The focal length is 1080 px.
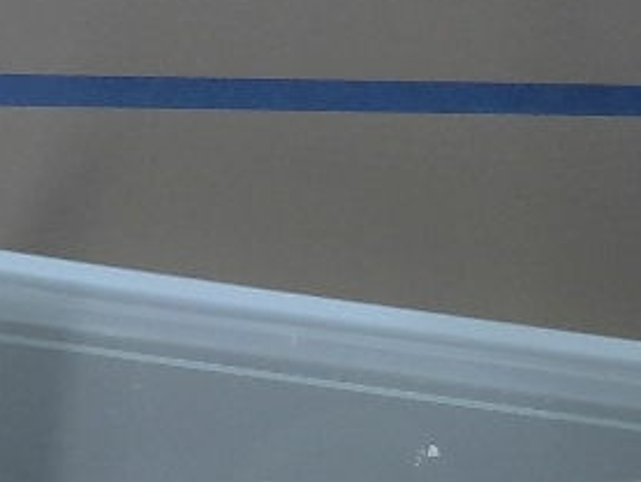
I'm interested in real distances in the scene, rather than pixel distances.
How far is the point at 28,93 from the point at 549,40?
16.3 centimetres

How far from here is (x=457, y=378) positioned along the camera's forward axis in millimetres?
329

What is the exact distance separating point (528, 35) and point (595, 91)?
0.027 meters

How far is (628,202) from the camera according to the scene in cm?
34.6

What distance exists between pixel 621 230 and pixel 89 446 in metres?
0.176

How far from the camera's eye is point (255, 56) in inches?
13.37

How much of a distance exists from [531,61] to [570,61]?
0.012 metres

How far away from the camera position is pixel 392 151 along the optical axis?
0.340m

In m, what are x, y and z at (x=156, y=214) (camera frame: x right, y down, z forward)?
(-0.051, -0.008, 0.330)

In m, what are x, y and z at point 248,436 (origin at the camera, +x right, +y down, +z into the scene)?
(-0.022, 0.059, 0.322)

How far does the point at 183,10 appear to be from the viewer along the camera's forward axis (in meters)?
0.339

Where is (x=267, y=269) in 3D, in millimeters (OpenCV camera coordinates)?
(-16, 9, 332)

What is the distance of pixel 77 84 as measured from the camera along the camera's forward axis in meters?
0.333

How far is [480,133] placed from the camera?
0.344 m

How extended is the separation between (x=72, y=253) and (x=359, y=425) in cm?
10.2

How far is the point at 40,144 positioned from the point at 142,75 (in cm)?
3.8

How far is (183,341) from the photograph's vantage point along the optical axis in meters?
0.322

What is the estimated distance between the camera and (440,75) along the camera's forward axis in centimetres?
34.5
